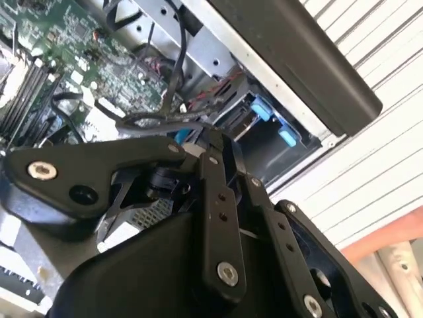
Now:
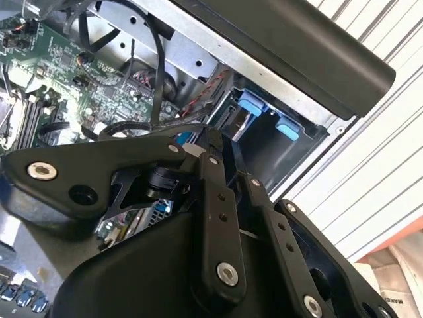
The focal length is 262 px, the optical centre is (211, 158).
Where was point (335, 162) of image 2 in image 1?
[312, 172]
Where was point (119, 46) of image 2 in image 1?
[136, 28]
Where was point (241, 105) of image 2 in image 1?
[253, 108]
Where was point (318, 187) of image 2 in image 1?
[293, 192]
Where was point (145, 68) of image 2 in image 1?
[156, 54]
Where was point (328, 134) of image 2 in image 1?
[321, 146]
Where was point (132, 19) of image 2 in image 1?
[163, 10]
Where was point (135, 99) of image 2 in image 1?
[142, 82]
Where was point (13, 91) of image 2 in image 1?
[17, 51]
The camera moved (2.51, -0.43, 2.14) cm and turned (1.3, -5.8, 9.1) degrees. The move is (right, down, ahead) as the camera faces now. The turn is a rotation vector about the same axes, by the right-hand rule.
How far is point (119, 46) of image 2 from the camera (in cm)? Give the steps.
In image 1: (136, 28)
Lens distortion: small
Without the rotation = (136, 28) rotated by (-1.3, 5.8, -9.1) degrees = (146, 50)
Parallax in x = 146 - 119 = 27 px
Pixels from centre = 146 - 211 = -65 px
Depth = (focal length * move right - pixels from centre * move ahead) / parallax = (262 * 2.51 - (-65) * 2.14) / 27 = (657.62 - (-139.1)) / 27 = 796.72 / 27 = 29.5 cm
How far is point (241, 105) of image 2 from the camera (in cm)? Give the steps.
In image 1: (253, 108)
Lens distortion: small
Without the rotation = (253, 108) rotated by (-1.3, 5.8, -9.1) degrees = (272, 105)
Parallax in x = 272 - 241 = 31 px
Pixels from centre = 272 - 211 = 61 px
Depth = (focal length * move right - pixels from centre * move ahead) / parallax = (262 * 2.51 - 61 * 2.14) / 31 = (657.62 - 130.54) / 31 = 527.08 / 31 = 17.0 cm
